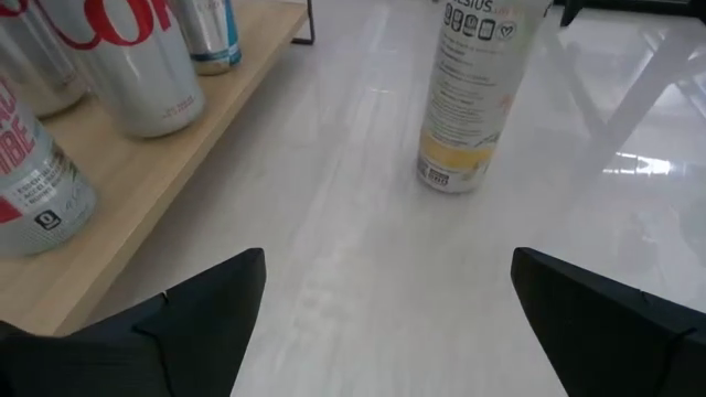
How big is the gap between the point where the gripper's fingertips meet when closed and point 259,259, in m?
0.039

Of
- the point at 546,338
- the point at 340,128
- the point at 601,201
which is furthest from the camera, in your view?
the point at 340,128

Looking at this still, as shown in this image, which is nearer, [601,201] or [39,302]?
[39,302]

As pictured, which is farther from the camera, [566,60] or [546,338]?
[566,60]

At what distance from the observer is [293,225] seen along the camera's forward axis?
0.889ft

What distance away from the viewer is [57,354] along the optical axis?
4.2 cm

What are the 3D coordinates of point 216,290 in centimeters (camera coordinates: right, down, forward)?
(-3.0, 1.9, 7.7)

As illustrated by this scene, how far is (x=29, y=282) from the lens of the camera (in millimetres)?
178

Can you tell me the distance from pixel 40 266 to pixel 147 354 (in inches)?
7.27

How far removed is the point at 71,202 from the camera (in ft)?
0.622

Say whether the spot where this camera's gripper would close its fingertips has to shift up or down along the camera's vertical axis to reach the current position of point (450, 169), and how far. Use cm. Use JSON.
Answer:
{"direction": "up", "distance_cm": 4.4}

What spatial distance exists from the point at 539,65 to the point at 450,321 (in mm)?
351

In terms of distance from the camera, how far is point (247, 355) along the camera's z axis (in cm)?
21.0

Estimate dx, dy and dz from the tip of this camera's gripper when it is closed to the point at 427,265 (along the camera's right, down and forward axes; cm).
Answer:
(4.0, 2.5, 14.1)

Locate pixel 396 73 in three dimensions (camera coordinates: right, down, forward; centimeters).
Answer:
(4.6, -14.8, 40.9)

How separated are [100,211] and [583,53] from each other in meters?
0.534

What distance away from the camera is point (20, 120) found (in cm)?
16.0

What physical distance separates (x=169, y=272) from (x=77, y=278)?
0.065 m

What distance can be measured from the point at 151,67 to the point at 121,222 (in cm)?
9.6

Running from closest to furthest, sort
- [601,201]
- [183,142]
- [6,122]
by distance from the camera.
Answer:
[6,122] → [183,142] → [601,201]

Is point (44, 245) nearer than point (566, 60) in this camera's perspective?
Yes

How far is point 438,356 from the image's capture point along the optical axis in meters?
0.212

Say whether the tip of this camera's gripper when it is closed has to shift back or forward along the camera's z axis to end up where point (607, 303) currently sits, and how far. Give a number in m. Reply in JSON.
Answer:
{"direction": "back", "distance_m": 0.038}

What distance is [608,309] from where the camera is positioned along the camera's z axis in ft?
0.233

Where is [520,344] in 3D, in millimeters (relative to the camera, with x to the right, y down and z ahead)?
(100, 87, 216)

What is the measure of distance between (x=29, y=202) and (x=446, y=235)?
24.7 cm

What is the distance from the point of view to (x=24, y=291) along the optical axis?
175 millimetres
